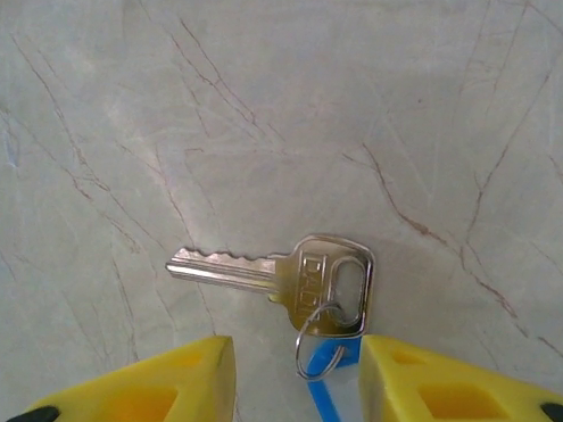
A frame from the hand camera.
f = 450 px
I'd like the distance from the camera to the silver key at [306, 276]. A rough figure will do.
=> 4 in
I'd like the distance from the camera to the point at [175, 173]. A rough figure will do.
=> 4 in
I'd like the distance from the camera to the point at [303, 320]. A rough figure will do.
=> 4 in
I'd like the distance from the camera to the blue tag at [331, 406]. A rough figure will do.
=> 5 in
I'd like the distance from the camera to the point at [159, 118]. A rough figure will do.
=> 4 in
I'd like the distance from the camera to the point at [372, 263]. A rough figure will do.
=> 4 in
